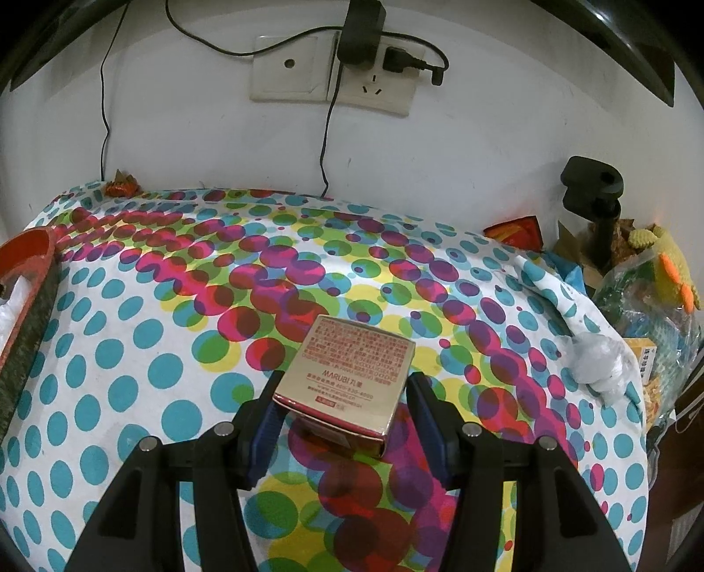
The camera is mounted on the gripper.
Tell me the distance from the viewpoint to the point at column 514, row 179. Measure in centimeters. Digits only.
25.1
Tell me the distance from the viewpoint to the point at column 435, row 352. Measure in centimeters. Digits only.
16.9
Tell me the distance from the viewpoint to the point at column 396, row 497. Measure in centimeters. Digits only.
10.4
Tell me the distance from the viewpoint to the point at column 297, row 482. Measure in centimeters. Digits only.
10.4
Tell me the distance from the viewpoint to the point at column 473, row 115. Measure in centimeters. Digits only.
20.9
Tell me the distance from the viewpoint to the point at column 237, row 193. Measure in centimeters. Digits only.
28.4
